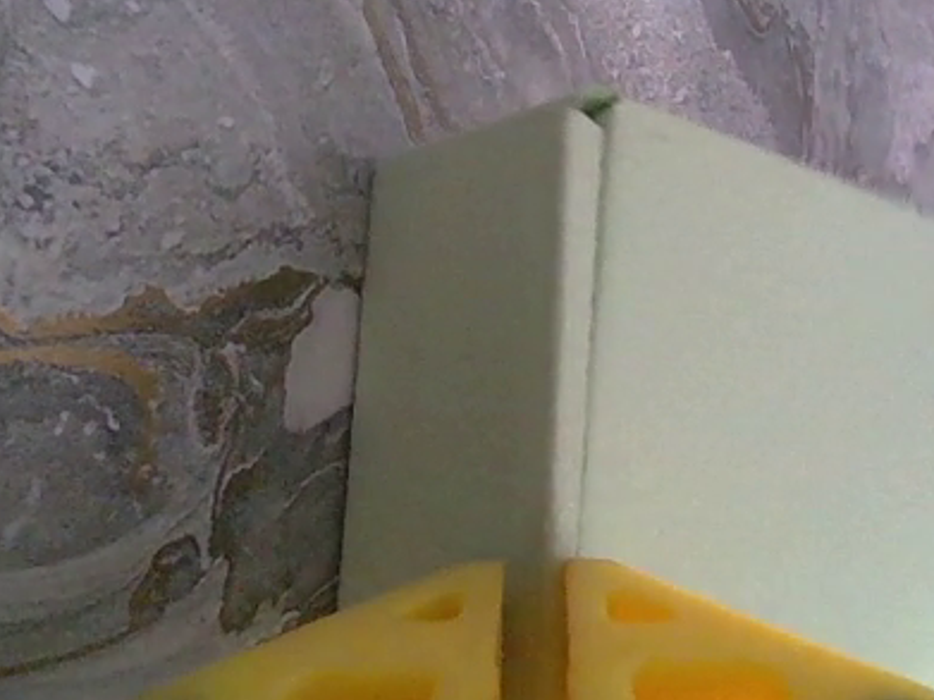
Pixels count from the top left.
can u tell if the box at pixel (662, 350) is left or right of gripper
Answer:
Right.
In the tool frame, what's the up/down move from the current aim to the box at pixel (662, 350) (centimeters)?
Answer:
1.7 centimeters up.
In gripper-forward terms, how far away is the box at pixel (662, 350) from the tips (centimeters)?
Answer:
2.2 centimeters.
